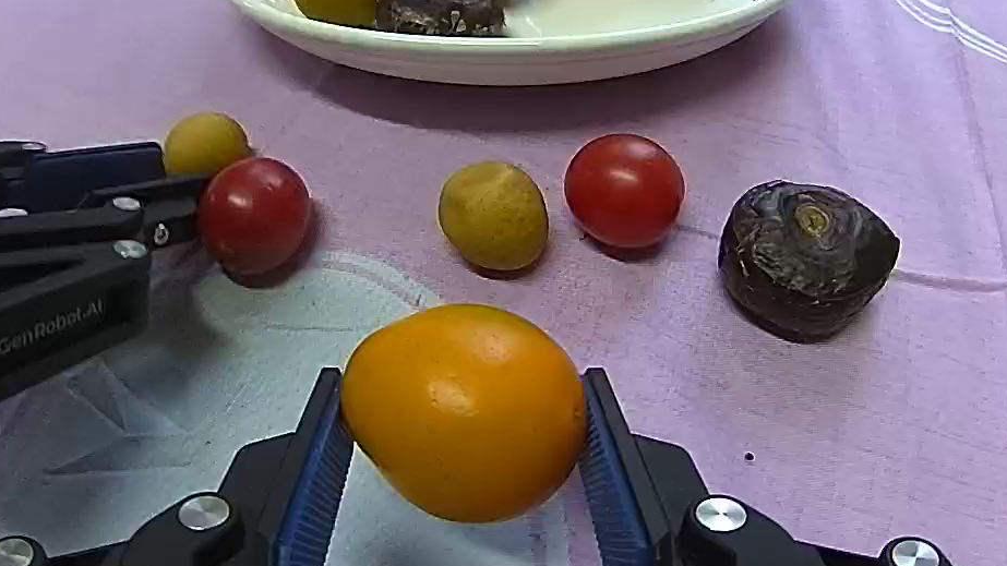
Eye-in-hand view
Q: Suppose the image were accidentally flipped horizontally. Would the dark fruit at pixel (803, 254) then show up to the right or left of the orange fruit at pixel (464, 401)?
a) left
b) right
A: a
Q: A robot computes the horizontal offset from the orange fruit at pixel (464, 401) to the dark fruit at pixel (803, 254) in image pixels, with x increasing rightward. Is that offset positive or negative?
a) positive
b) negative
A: a
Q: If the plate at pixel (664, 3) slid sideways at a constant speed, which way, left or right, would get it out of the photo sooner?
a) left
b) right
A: b
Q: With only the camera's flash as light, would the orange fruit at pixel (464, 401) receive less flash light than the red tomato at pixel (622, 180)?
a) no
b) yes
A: a
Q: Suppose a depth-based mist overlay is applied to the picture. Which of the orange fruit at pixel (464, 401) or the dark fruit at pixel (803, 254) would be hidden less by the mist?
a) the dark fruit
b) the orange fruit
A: b
